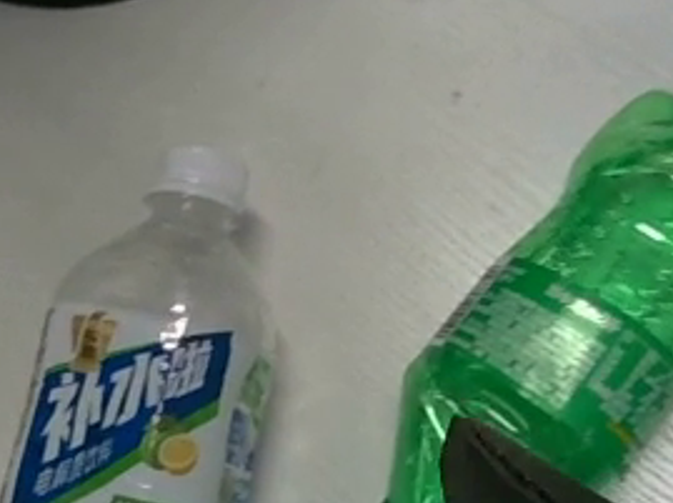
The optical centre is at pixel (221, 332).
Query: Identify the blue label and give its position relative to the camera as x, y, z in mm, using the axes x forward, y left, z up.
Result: 272, 35, -24
